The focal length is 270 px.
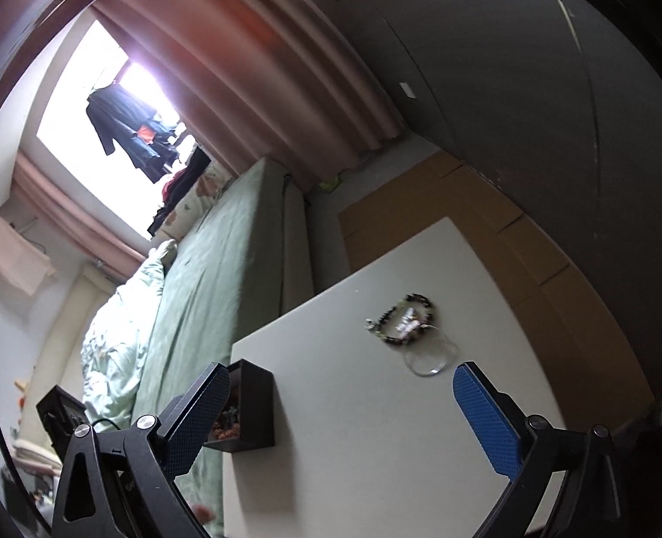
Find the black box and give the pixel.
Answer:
(248, 407)

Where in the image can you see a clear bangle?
(431, 359)

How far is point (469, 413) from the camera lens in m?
0.081

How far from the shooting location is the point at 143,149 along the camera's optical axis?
5.080 ft

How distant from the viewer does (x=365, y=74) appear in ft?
4.041

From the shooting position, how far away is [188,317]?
74.5 cm

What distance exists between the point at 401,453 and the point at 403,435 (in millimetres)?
17

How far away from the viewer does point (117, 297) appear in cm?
125.0

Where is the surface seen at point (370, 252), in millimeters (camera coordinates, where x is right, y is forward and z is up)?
(162, 1083, 68)

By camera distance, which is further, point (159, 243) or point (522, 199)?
point (159, 243)

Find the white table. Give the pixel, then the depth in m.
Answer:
[336, 424], 0.258 m

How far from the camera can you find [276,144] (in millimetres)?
1481

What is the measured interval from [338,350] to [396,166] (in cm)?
128.3

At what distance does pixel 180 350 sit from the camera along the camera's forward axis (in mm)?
650

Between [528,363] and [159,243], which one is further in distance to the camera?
[159,243]

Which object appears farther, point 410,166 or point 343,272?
point 410,166

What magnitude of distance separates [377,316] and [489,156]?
2.549 ft

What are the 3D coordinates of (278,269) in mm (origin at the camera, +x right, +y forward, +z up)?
(-168, 855, 1)

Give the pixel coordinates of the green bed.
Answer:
(215, 268)

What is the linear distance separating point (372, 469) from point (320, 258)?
111.8cm

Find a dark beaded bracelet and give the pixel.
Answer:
(407, 317)

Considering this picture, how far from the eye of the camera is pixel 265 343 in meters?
0.419
